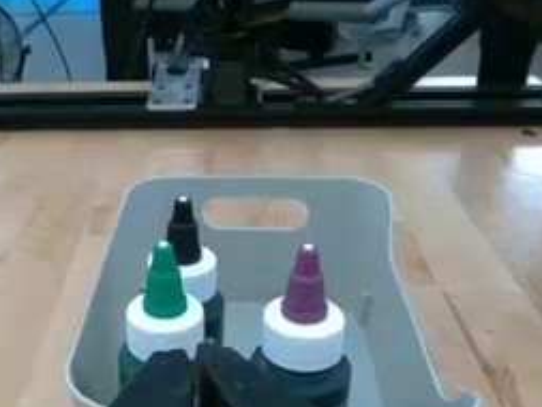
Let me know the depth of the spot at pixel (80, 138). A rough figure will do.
The distance between the lens and the spot at pixel (80, 138) is 67 cm.
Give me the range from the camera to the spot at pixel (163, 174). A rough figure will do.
The spot at pixel (163, 174) has a depth from the camera of 60 cm.
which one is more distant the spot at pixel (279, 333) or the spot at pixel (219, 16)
Between the spot at pixel (219, 16) and the spot at pixel (279, 333), the one that lies farther from the camera is the spot at pixel (219, 16).
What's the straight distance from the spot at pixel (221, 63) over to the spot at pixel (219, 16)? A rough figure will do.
The distance from the spot at pixel (221, 63) to the spot at pixel (219, 16) is 5 cm.
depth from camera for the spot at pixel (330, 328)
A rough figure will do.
Judging by eye, the spot at pixel (330, 328) is 24 cm from the camera.
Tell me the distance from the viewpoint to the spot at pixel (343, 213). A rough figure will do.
The camera sees the spot at pixel (343, 213) at a depth of 39 cm.
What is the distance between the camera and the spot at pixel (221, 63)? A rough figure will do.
The spot at pixel (221, 63) appears at a camera distance of 71 cm.
